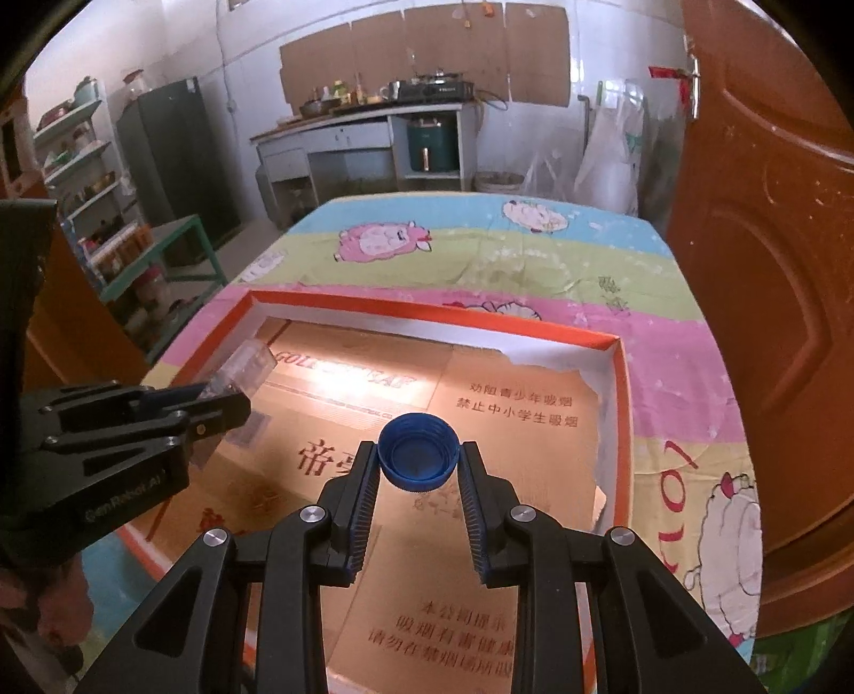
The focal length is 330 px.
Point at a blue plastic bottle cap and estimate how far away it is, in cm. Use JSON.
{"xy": [418, 452], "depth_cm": 11.9}
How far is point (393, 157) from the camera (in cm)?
137.6
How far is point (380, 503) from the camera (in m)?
0.158
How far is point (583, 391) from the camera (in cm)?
18.8
